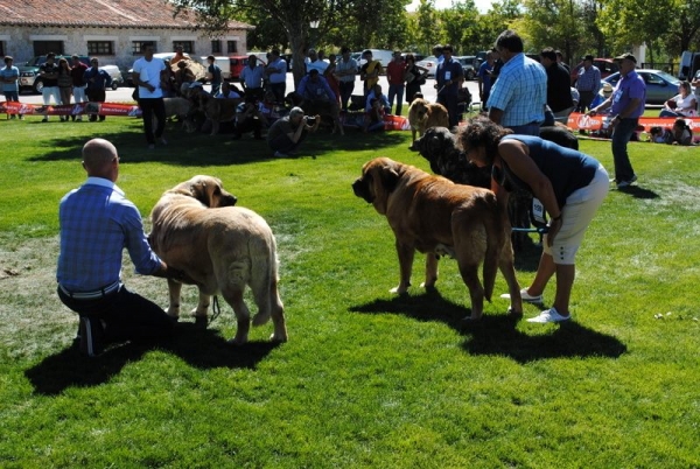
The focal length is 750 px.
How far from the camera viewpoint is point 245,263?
559 centimetres

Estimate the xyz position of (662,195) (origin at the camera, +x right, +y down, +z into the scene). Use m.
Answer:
(5.08, -0.64, 12.25)

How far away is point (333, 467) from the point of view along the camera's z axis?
170 inches

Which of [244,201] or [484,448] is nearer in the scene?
[484,448]

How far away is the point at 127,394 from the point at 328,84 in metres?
16.5

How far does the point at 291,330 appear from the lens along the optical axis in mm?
6449

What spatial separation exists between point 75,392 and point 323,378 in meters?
1.74

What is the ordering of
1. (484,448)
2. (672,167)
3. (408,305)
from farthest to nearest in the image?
(672,167) > (408,305) > (484,448)

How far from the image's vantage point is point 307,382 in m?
5.42

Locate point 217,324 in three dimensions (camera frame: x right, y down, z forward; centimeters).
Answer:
(-117, 80, 667)

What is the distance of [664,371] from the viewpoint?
5473 millimetres

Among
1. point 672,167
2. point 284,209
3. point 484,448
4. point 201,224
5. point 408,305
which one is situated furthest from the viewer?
point 672,167

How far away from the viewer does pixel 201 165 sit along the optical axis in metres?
15.5

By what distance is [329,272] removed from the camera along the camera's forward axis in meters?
8.27

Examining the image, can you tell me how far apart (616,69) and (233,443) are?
3444 cm

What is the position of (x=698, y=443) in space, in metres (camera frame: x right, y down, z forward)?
(2.09, 1.25, 4.50)

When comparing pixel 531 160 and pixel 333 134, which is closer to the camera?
pixel 531 160

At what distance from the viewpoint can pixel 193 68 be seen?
25766 mm

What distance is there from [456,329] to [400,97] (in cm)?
1829

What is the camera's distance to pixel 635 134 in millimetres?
19531

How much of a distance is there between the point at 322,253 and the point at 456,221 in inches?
115

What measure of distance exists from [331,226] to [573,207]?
4.55 metres

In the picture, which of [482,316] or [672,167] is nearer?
[482,316]
